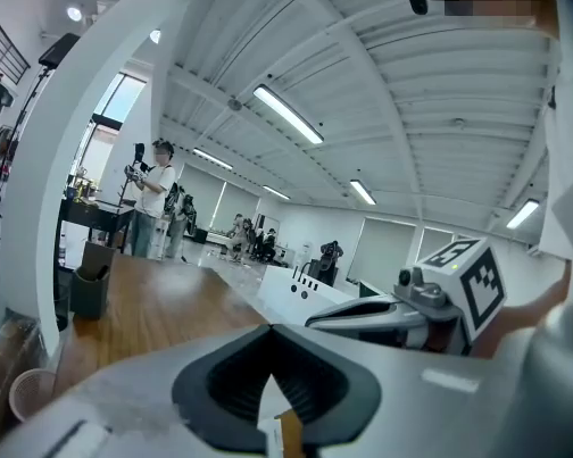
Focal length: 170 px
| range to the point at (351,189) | 4122 millimeters |
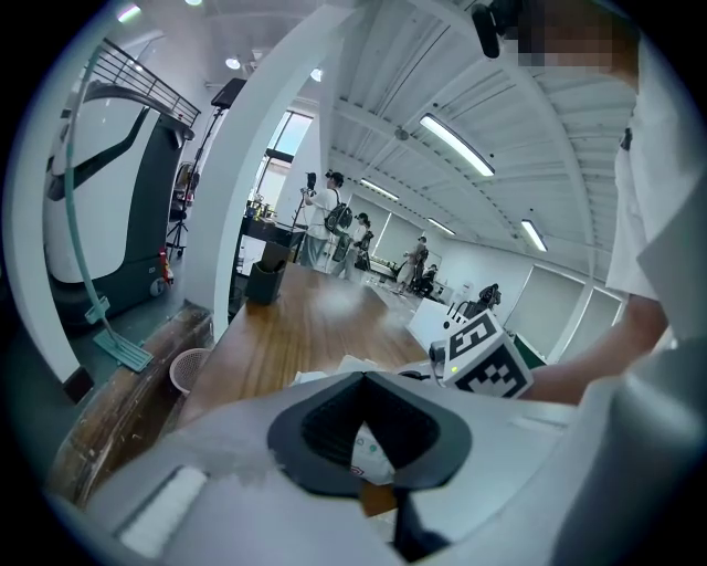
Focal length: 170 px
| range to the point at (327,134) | 2389 millimeters |
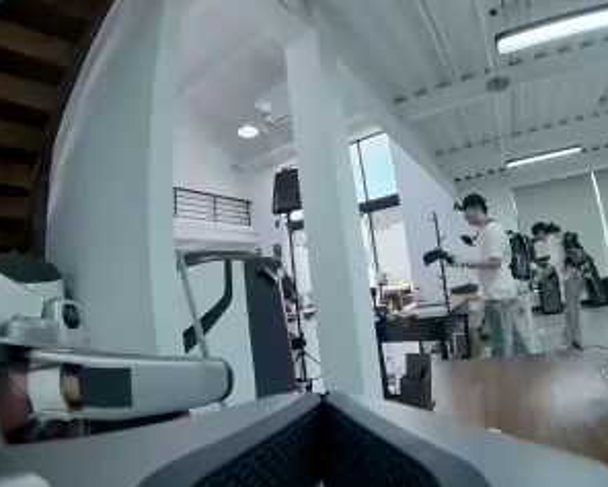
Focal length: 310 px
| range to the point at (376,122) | 2838 millimeters |
